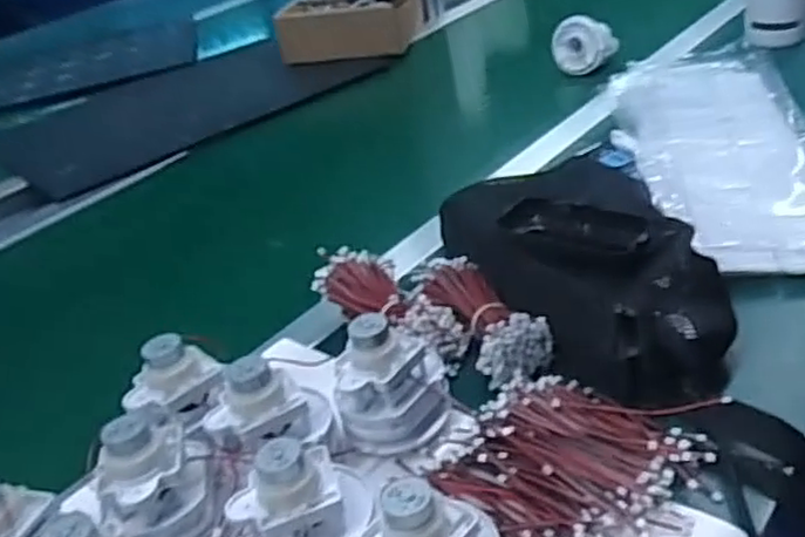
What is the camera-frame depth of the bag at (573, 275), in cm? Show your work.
Opposite edges: (500, 177), (710, 399)
Real size across the line of sight ≈ 21.8 cm
Size in pixels = sqrt((710 - 500)^2 + (399 - 177)^2) = 306 px
Focal length ≈ 800 px
Distance = focal length * real size / size in pixels = 800 * 21.8 / 306 = 57.0 cm
